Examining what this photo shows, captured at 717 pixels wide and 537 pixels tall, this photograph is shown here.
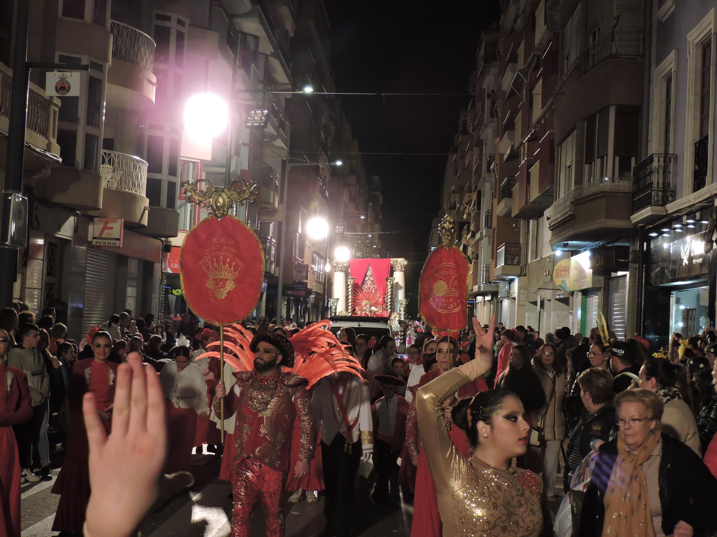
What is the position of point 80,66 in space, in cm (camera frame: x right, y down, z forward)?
(-416, -302, 1180)

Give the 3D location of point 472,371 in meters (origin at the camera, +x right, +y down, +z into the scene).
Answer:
(0.55, 0.49, 3.81)

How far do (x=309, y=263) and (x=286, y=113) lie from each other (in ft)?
44.5

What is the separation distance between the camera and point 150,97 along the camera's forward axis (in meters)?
22.2

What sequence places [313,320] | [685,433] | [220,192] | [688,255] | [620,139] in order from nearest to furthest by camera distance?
[685,433]
[220,192]
[688,255]
[620,139]
[313,320]

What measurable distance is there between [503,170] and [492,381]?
31.0 metres

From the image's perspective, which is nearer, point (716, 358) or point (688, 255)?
point (716, 358)

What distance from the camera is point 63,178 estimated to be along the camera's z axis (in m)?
17.8

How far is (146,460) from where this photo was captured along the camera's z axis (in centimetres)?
166

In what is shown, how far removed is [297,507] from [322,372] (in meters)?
2.20

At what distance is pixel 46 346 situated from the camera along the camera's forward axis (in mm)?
9633

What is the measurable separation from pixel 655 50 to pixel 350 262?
59.3 feet

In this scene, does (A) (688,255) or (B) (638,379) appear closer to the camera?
(B) (638,379)

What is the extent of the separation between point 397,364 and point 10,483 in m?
6.77

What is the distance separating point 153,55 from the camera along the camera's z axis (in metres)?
23.3

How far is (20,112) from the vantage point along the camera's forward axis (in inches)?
416

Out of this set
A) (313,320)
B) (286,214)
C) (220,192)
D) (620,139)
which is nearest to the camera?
(220,192)

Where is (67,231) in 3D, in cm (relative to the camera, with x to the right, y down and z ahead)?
(-689, -89, 1870)

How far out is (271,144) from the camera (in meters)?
46.1

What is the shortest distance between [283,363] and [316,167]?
57.8 metres

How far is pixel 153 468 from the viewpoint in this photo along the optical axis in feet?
5.45

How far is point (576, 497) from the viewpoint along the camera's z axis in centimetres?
444

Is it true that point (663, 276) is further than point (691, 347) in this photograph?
Yes
